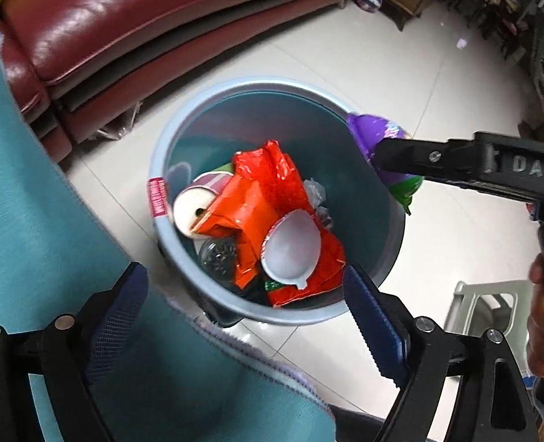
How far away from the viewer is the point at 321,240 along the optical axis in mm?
263

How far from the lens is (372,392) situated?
60.8cm

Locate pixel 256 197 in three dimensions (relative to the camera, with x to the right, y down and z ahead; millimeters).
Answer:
(-13, -21, 244)

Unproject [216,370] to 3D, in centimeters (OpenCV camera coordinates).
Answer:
(-2.8, 8.4, 13.7)

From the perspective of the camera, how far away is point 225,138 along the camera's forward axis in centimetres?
30.5

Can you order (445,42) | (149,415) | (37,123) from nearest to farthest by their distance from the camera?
1. (149,415)
2. (37,123)
3. (445,42)

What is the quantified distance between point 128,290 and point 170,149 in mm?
151

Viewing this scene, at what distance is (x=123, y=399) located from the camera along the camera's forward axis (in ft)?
0.320

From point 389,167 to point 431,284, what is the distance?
787 millimetres

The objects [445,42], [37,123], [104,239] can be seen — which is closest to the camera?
[104,239]

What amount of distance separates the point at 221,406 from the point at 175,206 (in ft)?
0.596

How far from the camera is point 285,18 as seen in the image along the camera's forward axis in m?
0.748

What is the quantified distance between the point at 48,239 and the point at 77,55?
36.5cm

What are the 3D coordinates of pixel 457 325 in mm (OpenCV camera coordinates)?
(582, 335, 685)

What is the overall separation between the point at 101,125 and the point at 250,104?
1.406 ft

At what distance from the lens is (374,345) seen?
0.085 meters

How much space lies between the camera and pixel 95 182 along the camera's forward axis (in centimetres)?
58.5

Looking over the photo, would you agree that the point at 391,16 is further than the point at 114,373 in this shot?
Yes

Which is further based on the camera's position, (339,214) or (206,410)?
(339,214)

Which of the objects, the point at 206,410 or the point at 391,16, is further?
the point at 391,16

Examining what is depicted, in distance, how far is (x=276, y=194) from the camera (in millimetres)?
316

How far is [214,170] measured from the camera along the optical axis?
0.333 metres

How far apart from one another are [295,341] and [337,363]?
0.430ft
